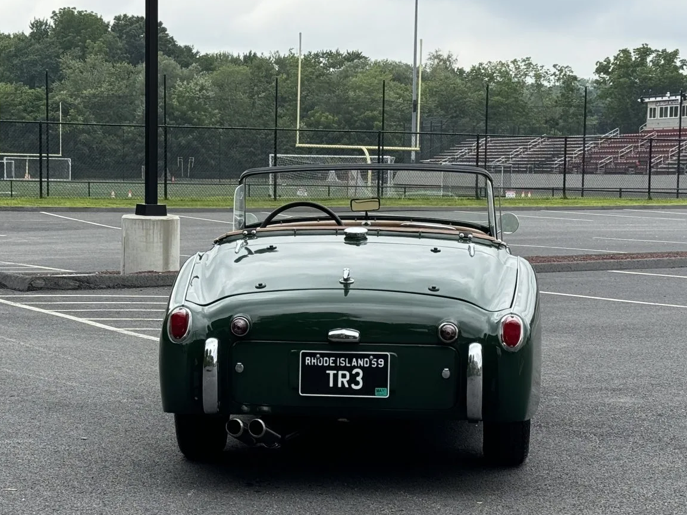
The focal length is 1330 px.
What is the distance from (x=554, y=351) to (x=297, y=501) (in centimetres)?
476

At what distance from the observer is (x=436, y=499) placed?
539cm

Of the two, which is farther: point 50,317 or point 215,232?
point 215,232

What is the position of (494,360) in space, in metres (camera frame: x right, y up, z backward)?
(0.62, -0.42, -5.43)

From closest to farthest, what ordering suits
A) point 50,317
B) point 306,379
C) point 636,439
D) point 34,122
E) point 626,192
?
point 306,379
point 636,439
point 50,317
point 34,122
point 626,192

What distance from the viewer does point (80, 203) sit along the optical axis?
3897cm

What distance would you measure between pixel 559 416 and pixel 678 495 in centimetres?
173

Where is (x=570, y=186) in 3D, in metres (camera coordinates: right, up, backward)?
(13.23, 4.13, -78.20)

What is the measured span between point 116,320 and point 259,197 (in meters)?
3.02

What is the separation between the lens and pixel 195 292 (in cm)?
585

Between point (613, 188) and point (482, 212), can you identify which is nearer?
point (482, 212)

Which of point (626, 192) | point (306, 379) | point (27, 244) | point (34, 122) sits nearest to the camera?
point (306, 379)

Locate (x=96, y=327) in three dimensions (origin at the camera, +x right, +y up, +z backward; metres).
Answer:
(-2.04, -0.58, -10.91)

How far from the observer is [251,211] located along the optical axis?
7.58m

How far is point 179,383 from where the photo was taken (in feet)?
18.4

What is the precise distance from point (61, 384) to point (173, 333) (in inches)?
105

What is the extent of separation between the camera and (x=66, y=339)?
10134 millimetres

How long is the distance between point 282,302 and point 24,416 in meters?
2.16

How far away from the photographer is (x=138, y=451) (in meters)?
6.25

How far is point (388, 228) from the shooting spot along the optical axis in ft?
22.6

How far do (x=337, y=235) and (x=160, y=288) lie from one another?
26.8ft

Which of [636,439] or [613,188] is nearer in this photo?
[636,439]

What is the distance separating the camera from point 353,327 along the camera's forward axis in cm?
542
